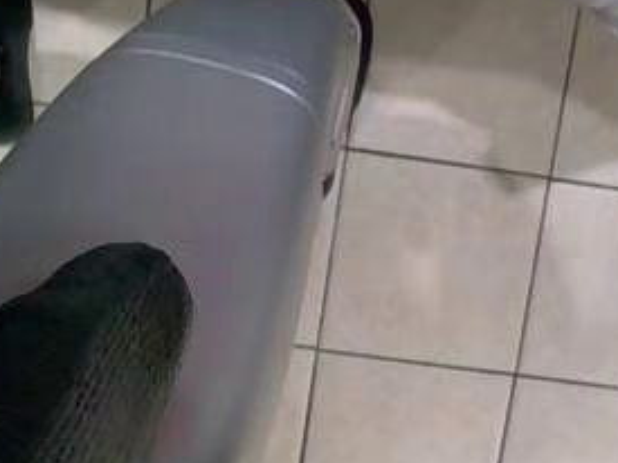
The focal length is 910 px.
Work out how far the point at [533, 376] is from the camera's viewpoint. Estimated at 801 mm.
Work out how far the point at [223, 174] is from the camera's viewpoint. Estimated at 219 mm.
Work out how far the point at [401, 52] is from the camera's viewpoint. Estimated at 739 mm.
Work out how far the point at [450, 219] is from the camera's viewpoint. Estimated at 771 mm.
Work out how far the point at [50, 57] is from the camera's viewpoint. Estimated at 736 mm.
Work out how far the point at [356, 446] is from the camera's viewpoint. Estimated at 831 mm.
